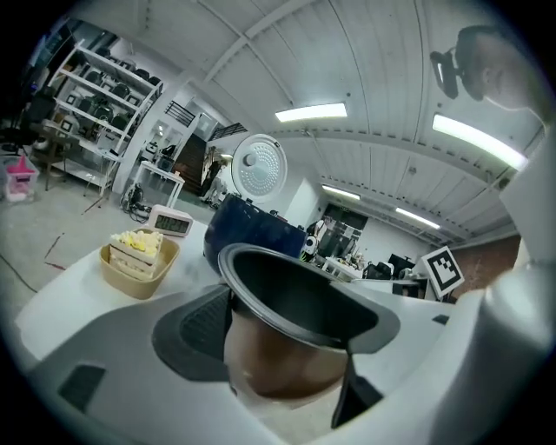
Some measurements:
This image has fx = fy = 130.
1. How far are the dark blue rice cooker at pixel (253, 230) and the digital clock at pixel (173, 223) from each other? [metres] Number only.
0.29
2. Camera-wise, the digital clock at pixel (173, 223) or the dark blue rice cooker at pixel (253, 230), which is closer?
dark blue rice cooker
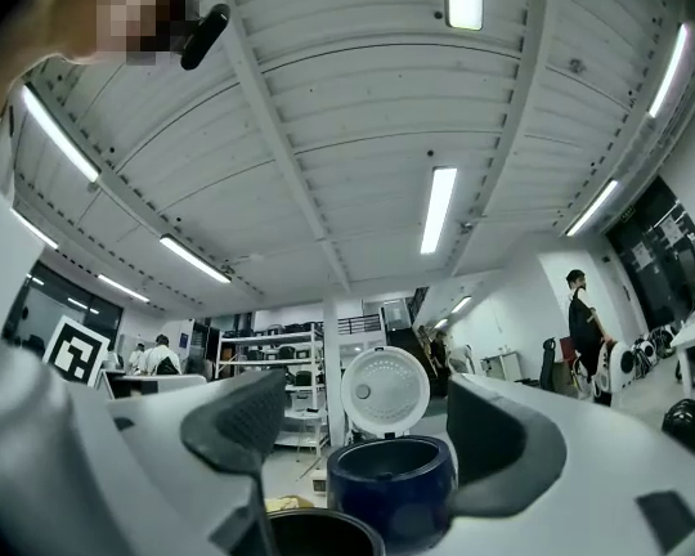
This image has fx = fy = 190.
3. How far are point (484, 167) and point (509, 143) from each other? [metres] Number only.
0.43
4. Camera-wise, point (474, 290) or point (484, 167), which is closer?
point (484, 167)
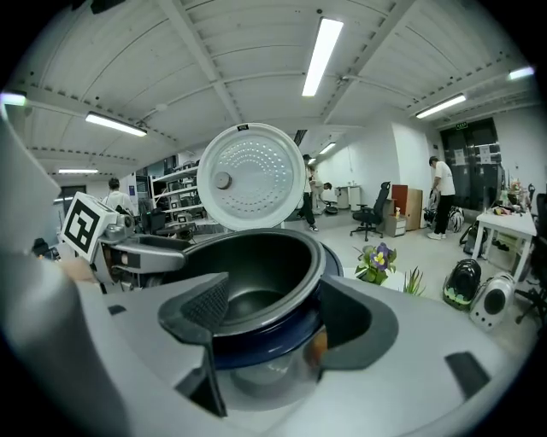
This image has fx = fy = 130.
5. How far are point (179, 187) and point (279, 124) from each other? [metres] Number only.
2.97
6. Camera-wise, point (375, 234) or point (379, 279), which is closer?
point (379, 279)
